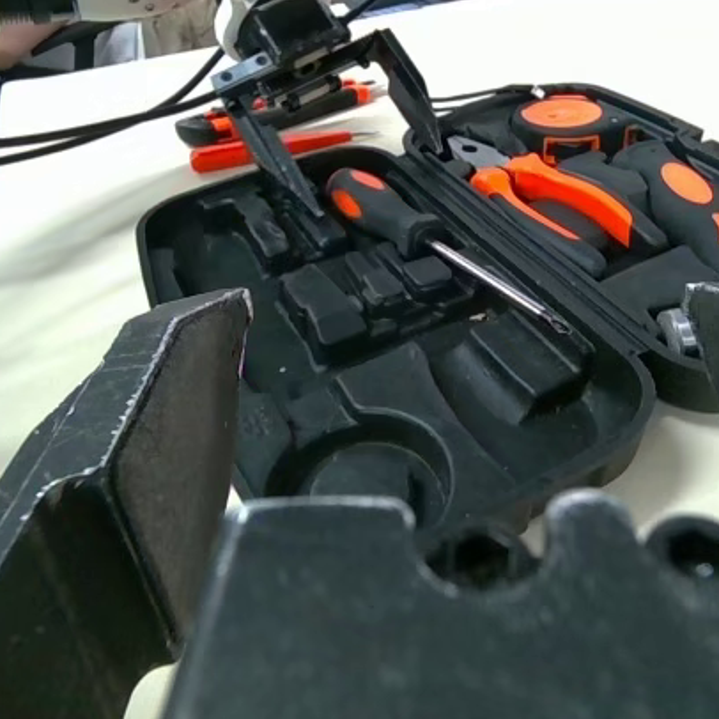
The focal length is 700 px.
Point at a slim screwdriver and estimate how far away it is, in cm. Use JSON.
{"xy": [362, 195], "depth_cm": 34.3}
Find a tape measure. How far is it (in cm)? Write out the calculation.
Location: (558, 126)
Edges: (518, 134), (630, 117)
Size in pixels = sqrt((630 - 518)^2 + (134 - 117)^2) = 113 px
True size: about 6.5 cm
Depth = focal length * true size / size in pixels = 700 * 6.5 / 113 = 40.3 cm
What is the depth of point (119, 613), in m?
0.06
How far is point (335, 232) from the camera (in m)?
0.34
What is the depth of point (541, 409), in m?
0.25
